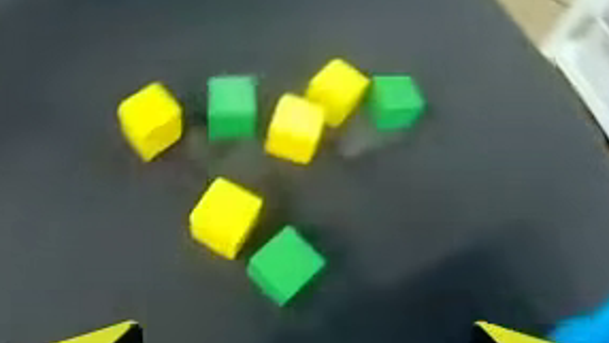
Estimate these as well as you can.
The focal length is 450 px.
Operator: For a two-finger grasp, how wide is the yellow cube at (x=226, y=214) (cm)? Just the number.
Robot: 3.5
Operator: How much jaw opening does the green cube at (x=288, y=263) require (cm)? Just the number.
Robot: 3.5
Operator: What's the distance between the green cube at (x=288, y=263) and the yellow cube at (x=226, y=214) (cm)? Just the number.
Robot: 4.3
